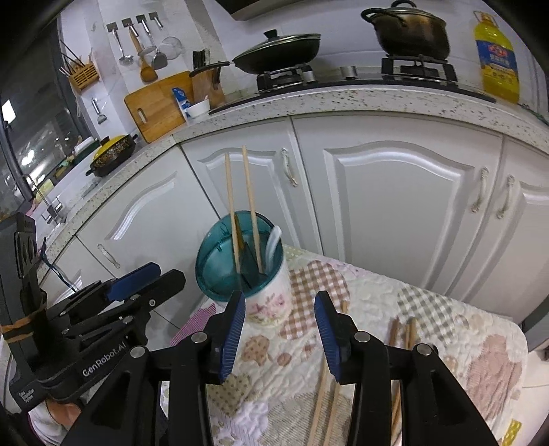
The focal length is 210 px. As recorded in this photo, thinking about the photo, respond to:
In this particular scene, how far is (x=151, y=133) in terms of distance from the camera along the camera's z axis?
0.736m

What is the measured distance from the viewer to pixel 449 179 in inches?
11.63

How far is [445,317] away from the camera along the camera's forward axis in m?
0.220

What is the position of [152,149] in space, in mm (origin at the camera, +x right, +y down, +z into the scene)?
(-390, -295, 534)

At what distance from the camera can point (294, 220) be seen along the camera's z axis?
0.643 metres

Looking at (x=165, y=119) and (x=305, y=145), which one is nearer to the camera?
(x=305, y=145)

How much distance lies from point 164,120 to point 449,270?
48.68 inches

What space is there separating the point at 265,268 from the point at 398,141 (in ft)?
1.082

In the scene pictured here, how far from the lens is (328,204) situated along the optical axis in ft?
1.728

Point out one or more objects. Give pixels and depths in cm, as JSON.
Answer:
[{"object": "teal holder", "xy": [240, 265], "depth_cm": 30.7}, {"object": "quilted cloth", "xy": [429, 329], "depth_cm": 22.1}, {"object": "white plastic spoon", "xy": [272, 242], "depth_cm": 25.0}]

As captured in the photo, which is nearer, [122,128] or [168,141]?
[168,141]

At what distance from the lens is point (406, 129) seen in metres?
0.284

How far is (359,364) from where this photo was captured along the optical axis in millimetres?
66

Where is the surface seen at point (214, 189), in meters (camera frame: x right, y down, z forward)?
(-0.227, -0.200, 0.735)

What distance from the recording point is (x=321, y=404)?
0.673 ft

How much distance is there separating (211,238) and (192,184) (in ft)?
1.752

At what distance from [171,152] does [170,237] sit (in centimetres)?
30.2
